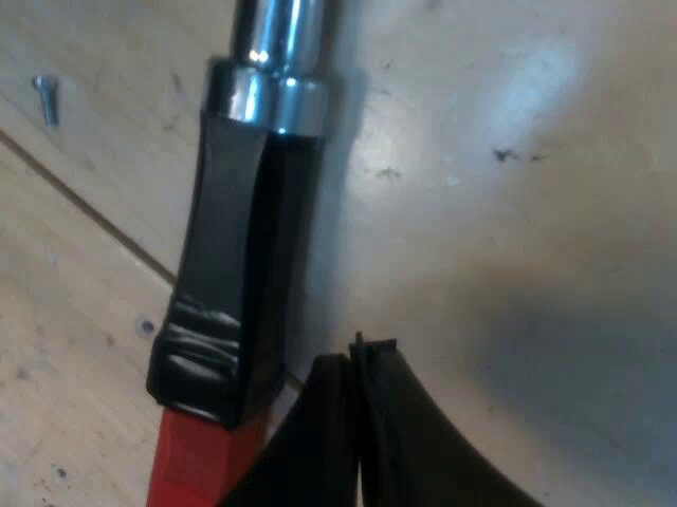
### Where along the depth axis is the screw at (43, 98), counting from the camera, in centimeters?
about 17.5 centimeters

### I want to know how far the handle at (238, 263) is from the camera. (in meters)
about 0.139 meters

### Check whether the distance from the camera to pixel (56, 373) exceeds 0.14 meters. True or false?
true

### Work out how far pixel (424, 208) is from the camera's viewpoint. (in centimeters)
about 14.7 centimeters

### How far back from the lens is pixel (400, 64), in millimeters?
about 141 millimeters

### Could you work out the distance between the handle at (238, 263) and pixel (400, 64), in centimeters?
about 5.6 centimeters

